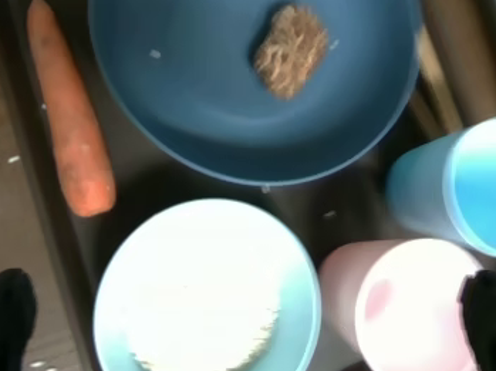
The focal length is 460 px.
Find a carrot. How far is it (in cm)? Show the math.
Position in the image: (80, 149)
Endpoints: (46, 2), (94, 213)
Apparent span = √((94 − 46)² + (213 − 2)²) = 216 px
True span ≈ 13.0 cm
Depth = focal length × true span ÷ apparent span = 460 × 13.0 ÷ 216 = 27.7 cm
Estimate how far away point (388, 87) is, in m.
0.30
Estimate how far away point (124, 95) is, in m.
0.25
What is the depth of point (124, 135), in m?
0.29
